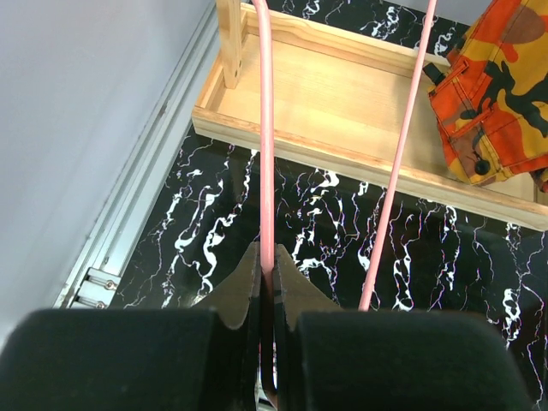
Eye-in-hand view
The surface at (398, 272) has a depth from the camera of 0.478 m.
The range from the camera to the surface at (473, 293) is 0.476 m.
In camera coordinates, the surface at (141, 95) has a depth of 0.529 m.
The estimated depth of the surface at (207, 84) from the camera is 0.498 m.
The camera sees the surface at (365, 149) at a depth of 0.533 m.
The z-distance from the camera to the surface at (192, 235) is 0.474 m.
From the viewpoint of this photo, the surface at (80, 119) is 0.409 m away.
